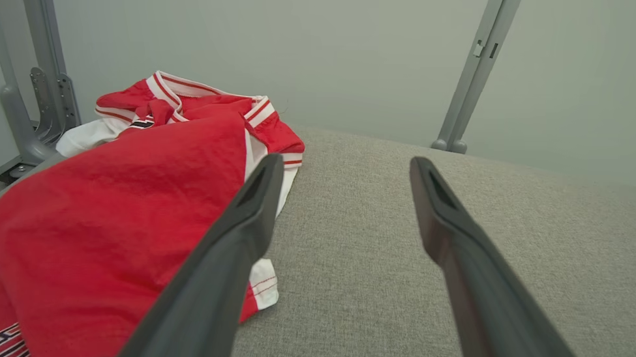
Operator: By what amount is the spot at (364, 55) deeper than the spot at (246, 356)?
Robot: 44.6 centimetres.
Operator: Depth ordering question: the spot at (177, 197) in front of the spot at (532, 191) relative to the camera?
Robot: Yes.
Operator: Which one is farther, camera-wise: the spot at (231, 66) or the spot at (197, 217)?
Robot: The spot at (231, 66).
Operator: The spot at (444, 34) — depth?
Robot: 58.9 centimetres.
